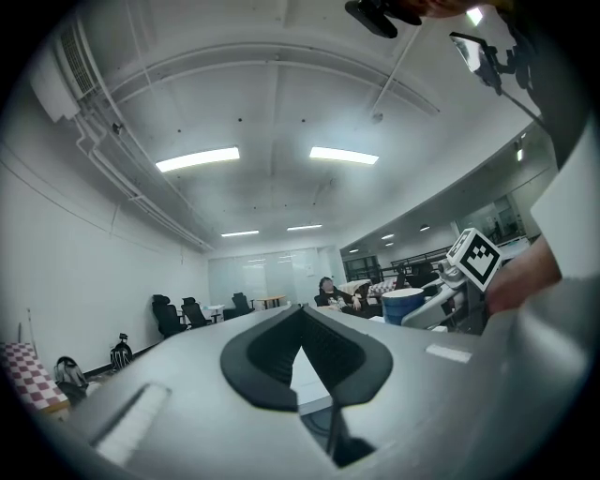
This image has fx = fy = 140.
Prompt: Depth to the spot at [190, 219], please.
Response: It's 4.36 m away.

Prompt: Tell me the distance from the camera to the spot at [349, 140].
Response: Maybe 2.67 m.

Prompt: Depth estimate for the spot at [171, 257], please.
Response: Depth: 3.23 m.

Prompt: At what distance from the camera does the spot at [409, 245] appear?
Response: 8.06 m from the camera.

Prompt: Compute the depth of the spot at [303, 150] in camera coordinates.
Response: Maybe 2.89 m.

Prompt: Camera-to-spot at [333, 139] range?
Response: It's 2.64 m away.

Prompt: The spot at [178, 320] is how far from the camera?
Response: That's 2.06 m.

